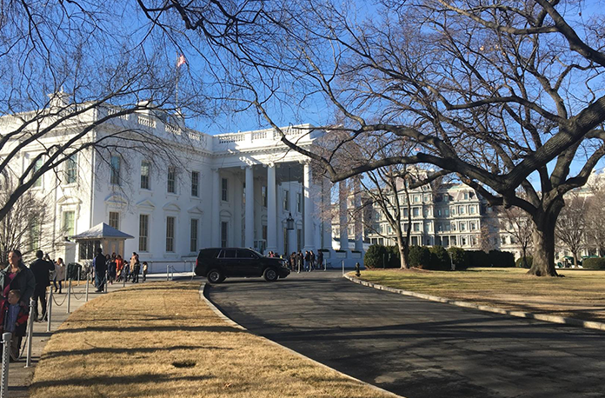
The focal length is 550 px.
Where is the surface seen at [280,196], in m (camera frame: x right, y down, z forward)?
(-2.52, -0.24, 61.88)

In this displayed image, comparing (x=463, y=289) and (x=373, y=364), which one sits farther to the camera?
(x=463, y=289)

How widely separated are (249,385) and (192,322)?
19.1 ft

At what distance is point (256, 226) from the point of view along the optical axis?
196ft

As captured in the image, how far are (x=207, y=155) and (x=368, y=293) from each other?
117 ft

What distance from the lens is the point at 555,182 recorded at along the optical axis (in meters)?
28.4

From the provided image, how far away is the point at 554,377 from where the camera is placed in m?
7.33

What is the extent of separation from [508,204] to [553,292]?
376 centimetres

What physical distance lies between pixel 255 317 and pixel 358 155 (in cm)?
1966

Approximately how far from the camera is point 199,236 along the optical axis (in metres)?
52.5

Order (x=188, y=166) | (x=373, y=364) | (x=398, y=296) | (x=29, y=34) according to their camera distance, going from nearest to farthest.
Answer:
(x=373, y=364) < (x=29, y=34) < (x=398, y=296) < (x=188, y=166)

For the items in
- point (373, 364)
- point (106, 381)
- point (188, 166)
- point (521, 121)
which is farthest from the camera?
point (188, 166)

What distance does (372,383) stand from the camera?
22.8ft

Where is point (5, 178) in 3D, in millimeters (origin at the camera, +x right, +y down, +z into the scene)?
(-16147, -1110, 29508)

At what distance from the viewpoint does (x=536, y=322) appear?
44.4 feet

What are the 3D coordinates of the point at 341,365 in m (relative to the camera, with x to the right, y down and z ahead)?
(0.57, 2.46, 8.04)

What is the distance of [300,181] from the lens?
199ft

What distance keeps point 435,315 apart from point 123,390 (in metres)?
10.1

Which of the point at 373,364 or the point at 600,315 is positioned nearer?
the point at 373,364

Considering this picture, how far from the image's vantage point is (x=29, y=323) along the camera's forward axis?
25.7 feet

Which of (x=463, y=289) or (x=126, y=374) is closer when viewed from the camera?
(x=126, y=374)

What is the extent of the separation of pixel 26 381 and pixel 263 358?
3075 mm

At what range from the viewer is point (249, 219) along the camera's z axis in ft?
173
